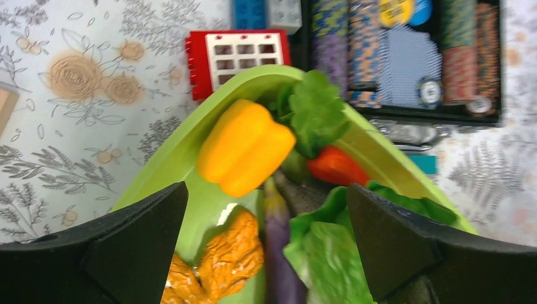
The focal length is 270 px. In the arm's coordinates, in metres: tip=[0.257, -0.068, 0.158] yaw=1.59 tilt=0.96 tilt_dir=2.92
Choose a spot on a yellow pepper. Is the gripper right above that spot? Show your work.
Yellow pepper: pixel (247, 147)
Spot straight below the gripper: (235, 181)
Gap right in the image ≈ 0.008 m
Gap up in the image ≈ 0.028 m
Image right, in the arm's axes = (cos(yaw), sin(yaw)) = (cos(1.59), sin(1.59)) = (-0.019, 1.000)
Image up, in the arm's axes = (-sin(yaw), cos(yaw)) = (-1.000, -0.019)
Move = gap right * image right + gap up * image up = 0.008 * (-0.019, 1.000) + 0.028 * (-1.000, -0.019) = (-0.028, 0.007) m
Target = tip + move = (0.257, -0.068) + (-0.028, 0.007) = (0.229, -0.061) m
Distance to move = sqrt((-0.028)^2 + 0.007^2) = 0.029 m
Lined up (within 0.02 m)? 0.029 >= 0.02, so no
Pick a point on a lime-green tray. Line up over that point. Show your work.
Lime-green tray: pixel (256, 85)
Spot straight below the gripper: (235, 181)
Gap right in the image ≈ 0.015 m
Gap up in the image ≈ 0.081 m
Image right, in the arm's axes = (cos(yaw), sin(yaw)) = (cos(1.59), sin(1.59)) = (-0.019, 1.000)
Image up, in the arm's axes = (-sin(yaw), cos(yaw)) = (-1.000, -0.019)
Move = gap right * image right + gap up * image up = 0.015 * (-0.019, 1.000) + 0.081 * (-1.000, -0.019) = (-0.081, 0.013) m
Target = tip + move = (0.257, -0.068) + (-0.081, 0.013) = (0.176, -0.055) m
Distance to move = sqrt((-0.081)^2 + 0.013^2) = 0.082 m
Lined up to begin with (within 0.02 m)? 0.082 >= 0.02, so no
